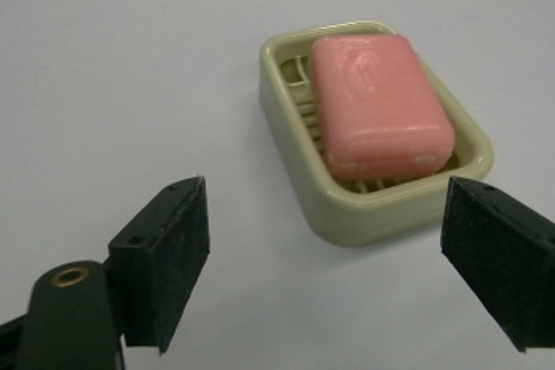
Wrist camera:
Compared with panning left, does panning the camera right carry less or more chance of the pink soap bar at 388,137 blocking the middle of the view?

More

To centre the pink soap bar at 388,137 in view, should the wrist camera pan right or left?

Right

